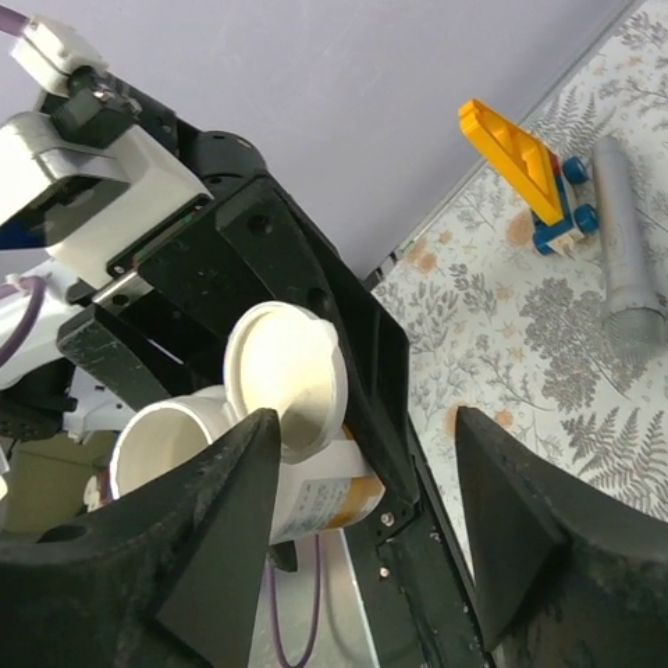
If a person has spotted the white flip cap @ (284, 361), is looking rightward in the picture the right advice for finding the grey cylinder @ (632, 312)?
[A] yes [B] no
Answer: A
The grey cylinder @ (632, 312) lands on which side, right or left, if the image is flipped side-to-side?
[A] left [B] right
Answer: A
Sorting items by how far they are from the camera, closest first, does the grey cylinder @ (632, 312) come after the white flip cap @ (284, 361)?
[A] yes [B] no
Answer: A
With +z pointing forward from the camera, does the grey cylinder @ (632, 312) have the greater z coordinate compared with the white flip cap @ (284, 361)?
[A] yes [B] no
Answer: A
